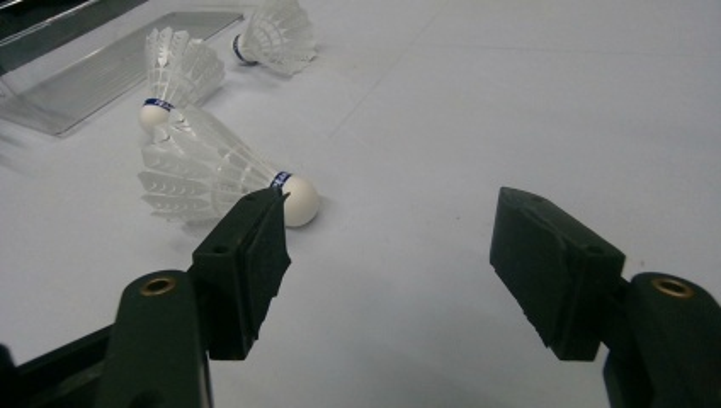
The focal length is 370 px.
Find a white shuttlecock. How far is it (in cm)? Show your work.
Position in the image: (186, 68)
Endpoints: (148, 79), (219, 85)
Apparent span = sqrt((219 - 148)**2 + (85 - 79)**2) = 71 px
Real span ~ 5.3 cm
Depth = focal length * real span / apparent span = 370 * 5.3 / 71 = 27.6 cm
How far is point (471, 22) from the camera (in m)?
0.322
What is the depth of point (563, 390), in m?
0.120
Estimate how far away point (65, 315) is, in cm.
18.1
